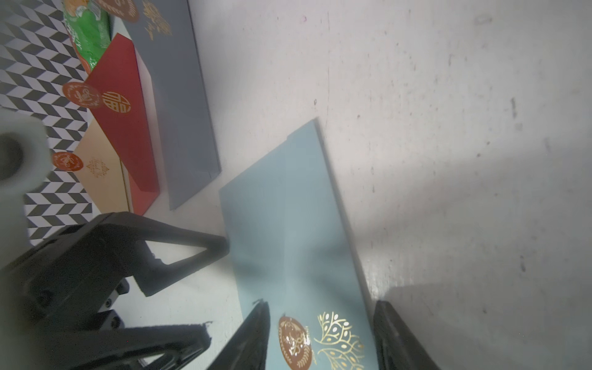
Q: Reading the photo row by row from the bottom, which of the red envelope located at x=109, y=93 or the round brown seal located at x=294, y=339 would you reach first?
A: The round brown seal
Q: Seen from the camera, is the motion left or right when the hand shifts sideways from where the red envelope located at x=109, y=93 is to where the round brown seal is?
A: Right
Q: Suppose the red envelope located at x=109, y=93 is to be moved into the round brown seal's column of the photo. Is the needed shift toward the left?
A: No
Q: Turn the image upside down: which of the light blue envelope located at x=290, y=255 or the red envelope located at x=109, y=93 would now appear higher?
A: The light blue envelope
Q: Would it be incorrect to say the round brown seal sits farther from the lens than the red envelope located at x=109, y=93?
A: Yes
